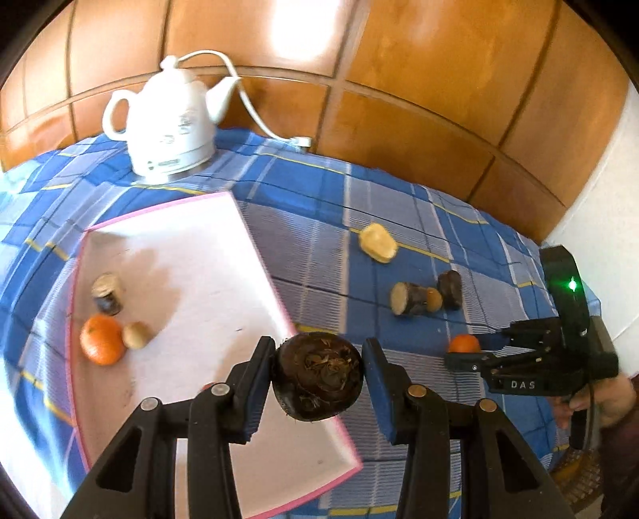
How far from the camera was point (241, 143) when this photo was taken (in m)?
0.419

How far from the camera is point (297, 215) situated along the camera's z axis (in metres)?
0.306

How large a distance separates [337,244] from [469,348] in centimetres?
19.1

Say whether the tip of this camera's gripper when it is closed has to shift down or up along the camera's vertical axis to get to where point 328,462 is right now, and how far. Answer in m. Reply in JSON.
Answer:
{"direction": "down", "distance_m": 0.100}

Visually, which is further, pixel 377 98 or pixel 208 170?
pixel 377 98

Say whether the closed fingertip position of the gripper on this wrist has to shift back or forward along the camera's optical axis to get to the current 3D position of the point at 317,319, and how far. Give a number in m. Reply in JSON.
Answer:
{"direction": "forward", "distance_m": 0.092}

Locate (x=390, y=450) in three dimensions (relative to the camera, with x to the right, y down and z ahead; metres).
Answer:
(0.059, 0.140, 0.157)

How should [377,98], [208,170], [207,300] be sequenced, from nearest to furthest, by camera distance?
[207,300] → [208,170] → [377,98]

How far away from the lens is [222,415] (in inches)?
2.57

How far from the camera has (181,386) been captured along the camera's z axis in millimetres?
153

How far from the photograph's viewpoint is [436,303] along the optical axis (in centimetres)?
25.2

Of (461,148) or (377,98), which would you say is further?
(461,148)

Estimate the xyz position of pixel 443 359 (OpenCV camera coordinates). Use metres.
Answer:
(0.131, 0.084, 0.220)

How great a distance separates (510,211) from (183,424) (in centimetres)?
75.7

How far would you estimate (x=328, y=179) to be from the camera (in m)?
0.386

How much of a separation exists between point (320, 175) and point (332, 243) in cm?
16.5

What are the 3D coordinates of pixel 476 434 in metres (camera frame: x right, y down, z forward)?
(0.050, 0.049, 0.054)

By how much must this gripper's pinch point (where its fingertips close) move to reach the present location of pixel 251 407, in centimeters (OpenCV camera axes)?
(-2.2, 0.9, -5.8)

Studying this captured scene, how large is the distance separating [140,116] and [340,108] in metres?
0.353

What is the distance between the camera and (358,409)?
17.7 cm

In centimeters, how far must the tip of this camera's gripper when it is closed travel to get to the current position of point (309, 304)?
10.1

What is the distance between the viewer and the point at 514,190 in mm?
449

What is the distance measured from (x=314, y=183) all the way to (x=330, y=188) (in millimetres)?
26

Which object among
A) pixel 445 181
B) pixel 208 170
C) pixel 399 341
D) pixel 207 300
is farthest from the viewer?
pixel 445 181

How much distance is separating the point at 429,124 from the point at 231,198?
1.351ft

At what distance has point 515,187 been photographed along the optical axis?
1.450 ft

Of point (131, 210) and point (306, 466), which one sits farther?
point (131, 210)
